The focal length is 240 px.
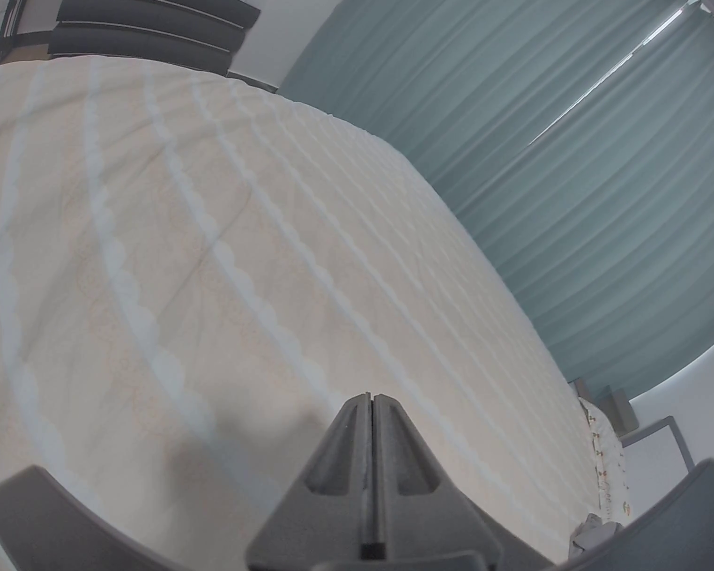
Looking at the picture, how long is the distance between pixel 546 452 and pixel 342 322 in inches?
20.16

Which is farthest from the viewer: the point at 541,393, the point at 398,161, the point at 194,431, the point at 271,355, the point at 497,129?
the point at 497,129

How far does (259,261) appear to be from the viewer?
19.3 cm

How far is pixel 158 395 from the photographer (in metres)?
0.100

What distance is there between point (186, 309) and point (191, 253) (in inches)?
1.75

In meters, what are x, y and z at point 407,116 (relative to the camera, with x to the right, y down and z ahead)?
(0.284, -0.969, 1.193)

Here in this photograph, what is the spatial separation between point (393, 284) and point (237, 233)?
0.193 m

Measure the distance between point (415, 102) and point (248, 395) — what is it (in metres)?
1.547

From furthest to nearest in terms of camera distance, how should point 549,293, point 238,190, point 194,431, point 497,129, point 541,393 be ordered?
point 549,293, point 497,129, point 541,393, point 238,190, point 194,431

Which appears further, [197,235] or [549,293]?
[549,293]

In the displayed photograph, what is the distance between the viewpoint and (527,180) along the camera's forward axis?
0.983 meters

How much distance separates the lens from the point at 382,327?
0.247 m

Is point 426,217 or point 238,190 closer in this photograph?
point 238,190

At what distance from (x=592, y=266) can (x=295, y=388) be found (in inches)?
57.81

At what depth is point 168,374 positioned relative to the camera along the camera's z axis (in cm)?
10.9

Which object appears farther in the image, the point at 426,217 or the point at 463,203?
the point at 463,203

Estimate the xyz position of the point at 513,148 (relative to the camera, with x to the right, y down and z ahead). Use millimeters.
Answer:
(784, -688, 968)

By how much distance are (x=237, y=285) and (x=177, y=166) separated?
132 millimetres

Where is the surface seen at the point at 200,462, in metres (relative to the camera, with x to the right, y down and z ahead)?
(-0.080, 0.091, 0.096)

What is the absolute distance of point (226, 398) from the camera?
12.4 cm

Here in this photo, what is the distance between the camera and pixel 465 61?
0.916m

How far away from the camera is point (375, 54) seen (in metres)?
1.138

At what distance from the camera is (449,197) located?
48.26 inches
